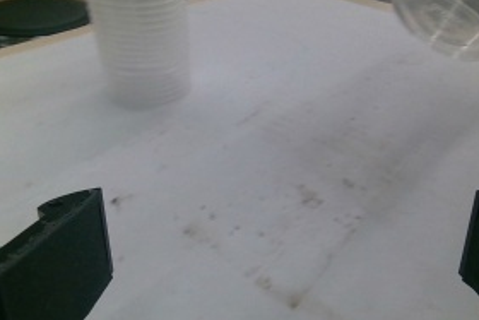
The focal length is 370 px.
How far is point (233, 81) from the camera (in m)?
0.343
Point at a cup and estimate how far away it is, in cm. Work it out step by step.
Position in the image: (139, 21)
Endpoints: (100, 50), (189, 50)
Apparent size = 189 - 100 = 89 px
Physical size ≈ 6.7 cm
Distance from the camera = focal length * physical size / apparent size = 370 * 6.7 / 89 = 27.9 cm
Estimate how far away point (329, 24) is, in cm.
47.4
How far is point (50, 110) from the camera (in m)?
0.290
